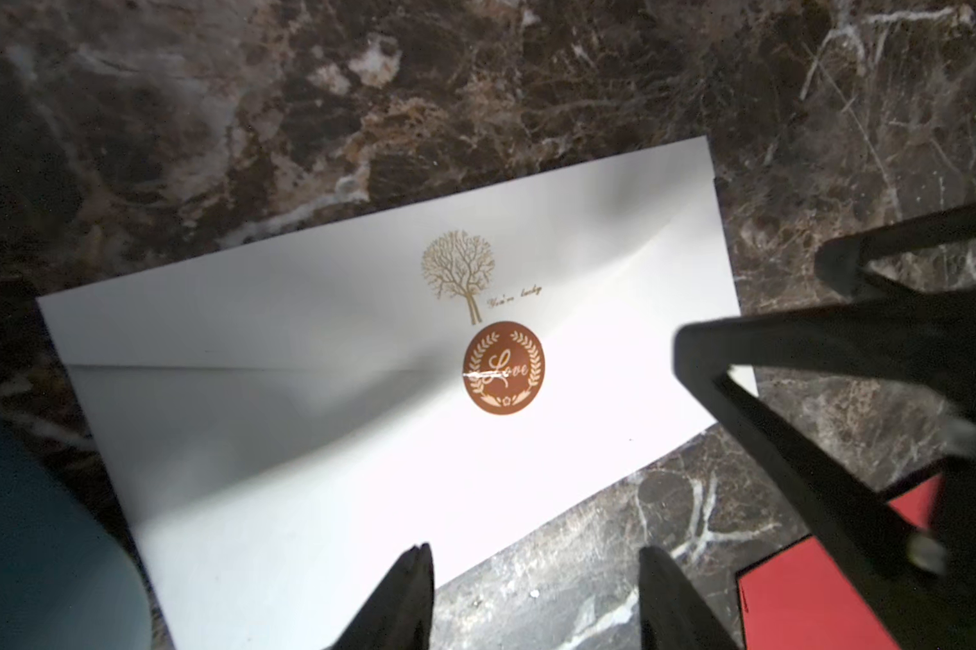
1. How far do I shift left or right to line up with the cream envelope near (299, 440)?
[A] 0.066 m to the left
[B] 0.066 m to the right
[A]
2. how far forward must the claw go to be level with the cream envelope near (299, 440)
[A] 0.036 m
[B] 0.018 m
[A]
